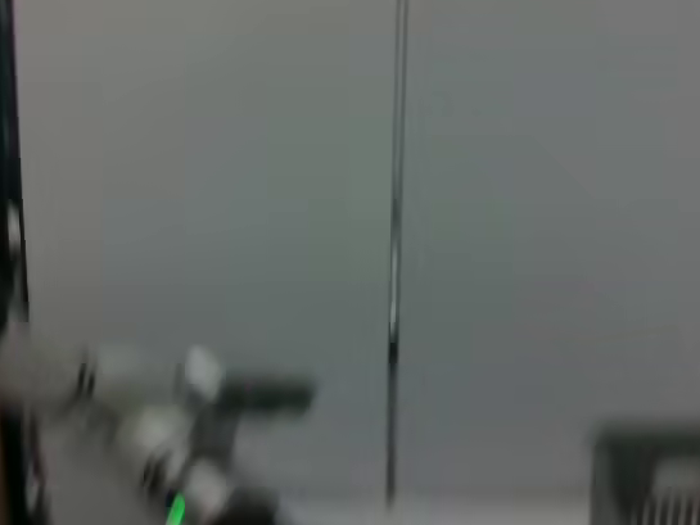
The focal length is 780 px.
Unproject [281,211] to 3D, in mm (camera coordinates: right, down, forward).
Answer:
(-70, -53, 805)

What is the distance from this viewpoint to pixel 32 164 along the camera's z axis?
801 mm

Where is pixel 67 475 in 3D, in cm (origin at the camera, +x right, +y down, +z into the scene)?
(-31.4, 23.7, 87.7)

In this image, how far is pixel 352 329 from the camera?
2.734ft

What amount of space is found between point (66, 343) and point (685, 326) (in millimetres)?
663

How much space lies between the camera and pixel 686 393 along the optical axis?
0.86 meters

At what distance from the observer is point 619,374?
2.806ft

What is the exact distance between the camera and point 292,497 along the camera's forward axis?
2.880 ft

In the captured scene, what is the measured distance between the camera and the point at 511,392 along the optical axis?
85.5cm

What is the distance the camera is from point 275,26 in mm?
773

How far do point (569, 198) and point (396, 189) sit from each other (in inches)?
7.12

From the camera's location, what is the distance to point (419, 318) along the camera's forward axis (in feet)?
2.73

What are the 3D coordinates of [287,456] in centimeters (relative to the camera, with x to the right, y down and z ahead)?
(-7.0, 21.6, 86.9)

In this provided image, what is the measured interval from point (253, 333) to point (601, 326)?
14.74 inches

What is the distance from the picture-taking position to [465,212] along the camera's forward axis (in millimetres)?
808

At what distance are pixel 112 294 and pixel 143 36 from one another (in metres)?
0.27

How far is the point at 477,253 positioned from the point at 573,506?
0.31 metres

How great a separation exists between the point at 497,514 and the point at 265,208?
41.4 centimetres
